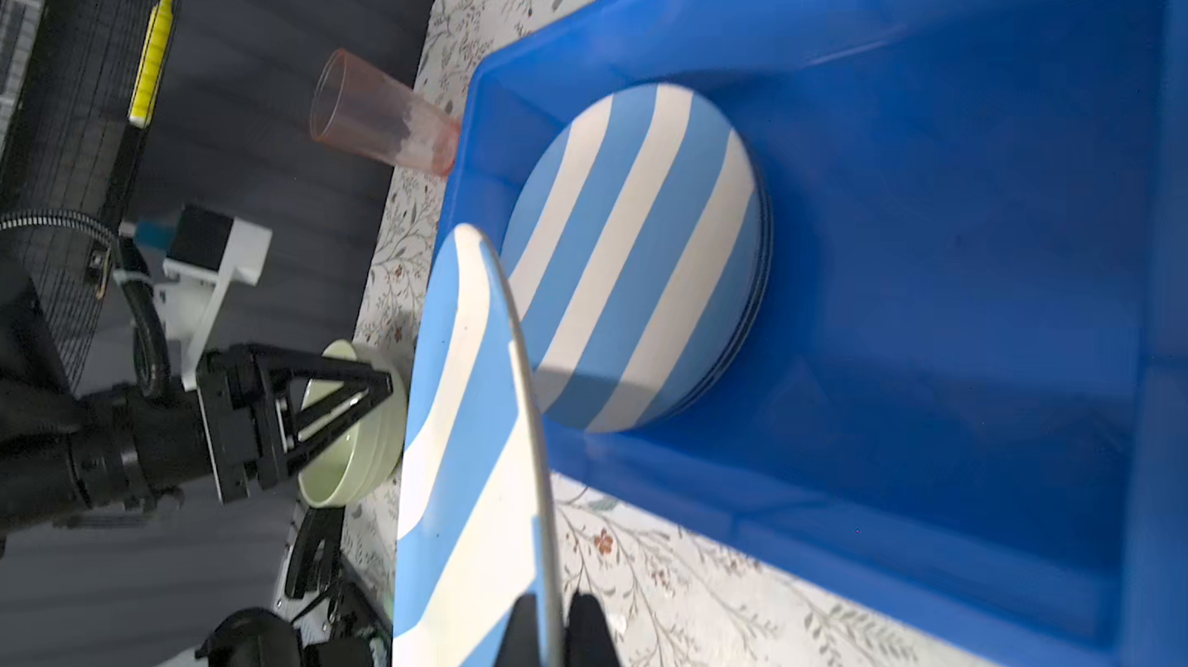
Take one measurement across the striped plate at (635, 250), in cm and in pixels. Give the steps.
Physical size ~ 19.8 cm
Opposite edges: (599, 101), (679, 409)
Apparent size = sqrt((679 - 599)**2 + (409 - 101)**2) = 318 px
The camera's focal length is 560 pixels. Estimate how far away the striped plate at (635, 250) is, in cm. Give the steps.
Depth = focal length * physical size / apparent size = 560 * 19.8 / 318 = 34.9 cm
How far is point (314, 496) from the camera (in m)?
0.560
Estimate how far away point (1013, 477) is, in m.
0.214
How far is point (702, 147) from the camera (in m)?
0.308
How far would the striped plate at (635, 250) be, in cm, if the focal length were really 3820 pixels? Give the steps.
Depth = focal length * physical size / apparent size = 3820 * 19.8 / 318 = 237.8 cm
